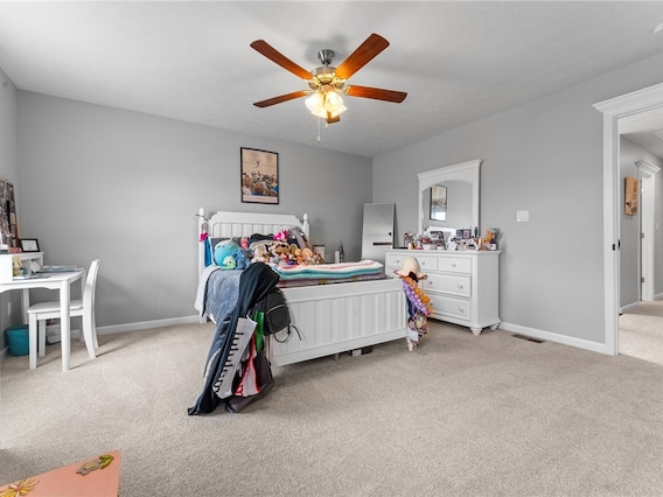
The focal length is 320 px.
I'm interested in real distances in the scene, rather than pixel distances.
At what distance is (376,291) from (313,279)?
635mm

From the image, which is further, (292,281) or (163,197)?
(163,197)

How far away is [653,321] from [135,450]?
18.8 feet

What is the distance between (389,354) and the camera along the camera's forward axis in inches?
118

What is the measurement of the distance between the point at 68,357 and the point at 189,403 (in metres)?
1.34

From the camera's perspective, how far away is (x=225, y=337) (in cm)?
216

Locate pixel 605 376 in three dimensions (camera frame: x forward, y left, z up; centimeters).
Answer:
(248, -214, -100)

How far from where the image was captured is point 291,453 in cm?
163

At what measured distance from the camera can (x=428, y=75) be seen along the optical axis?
3.05m

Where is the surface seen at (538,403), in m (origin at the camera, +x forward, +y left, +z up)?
(2.07, -1.35, -1.01)

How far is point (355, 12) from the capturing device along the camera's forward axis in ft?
7.22

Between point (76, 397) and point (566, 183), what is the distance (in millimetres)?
4677

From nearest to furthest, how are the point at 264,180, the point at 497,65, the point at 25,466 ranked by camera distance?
1. the point at 25,466
2. the point at 497,65
3. the point at 264,180

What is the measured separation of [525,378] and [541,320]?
4.51ft

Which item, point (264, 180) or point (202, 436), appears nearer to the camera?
point (202, 436)

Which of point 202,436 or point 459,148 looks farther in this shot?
point 459,148

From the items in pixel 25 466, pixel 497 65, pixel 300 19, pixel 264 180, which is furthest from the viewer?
pixel 264 180

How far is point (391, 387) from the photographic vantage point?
2313mm

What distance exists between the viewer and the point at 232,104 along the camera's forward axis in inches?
146

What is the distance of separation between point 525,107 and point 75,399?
498 centimetres

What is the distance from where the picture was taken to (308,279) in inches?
107

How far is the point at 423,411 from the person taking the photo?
1996 millimetres

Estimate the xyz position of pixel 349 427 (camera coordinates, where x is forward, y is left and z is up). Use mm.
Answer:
(1836, -105, -1023)
